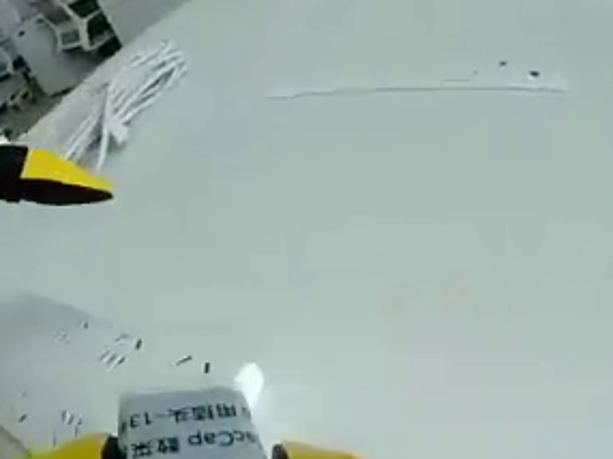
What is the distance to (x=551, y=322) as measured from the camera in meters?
0.19

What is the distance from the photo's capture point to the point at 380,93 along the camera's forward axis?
0.38 metres

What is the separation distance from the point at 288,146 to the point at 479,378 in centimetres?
23.2

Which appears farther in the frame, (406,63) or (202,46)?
(202,46)

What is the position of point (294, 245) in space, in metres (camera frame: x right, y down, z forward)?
(-0.007, 0.010, 0.273)

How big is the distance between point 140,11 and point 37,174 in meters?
2.86

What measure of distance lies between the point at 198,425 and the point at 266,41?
531mm

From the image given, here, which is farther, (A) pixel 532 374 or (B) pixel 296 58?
(B) pixel 296 58

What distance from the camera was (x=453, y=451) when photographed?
164 millimetres

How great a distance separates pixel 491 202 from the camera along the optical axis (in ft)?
0.83

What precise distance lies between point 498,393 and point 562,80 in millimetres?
276

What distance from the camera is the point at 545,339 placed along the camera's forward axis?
0.611ft

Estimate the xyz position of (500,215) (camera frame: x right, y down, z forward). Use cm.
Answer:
(11.3, -0.9, 24.5)

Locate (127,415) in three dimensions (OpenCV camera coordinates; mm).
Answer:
(-43, 47, 101)

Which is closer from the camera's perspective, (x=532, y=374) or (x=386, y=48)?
(x=532, y=374)

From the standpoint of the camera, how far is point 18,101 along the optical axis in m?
3.34

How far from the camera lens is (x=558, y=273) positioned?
208 millimetres

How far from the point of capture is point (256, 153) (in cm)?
35.9

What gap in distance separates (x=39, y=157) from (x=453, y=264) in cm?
22.0

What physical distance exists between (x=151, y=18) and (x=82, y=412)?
2902 mm

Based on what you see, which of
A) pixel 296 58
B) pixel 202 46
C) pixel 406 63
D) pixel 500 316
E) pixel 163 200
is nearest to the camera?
pixel 500 316

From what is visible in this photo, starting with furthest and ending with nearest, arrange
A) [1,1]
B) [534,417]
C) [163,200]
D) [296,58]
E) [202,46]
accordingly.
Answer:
[1,1] > [202,46] > [296,58] > [163,200] > [534,417]

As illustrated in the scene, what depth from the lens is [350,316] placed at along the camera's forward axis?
226 millimetres
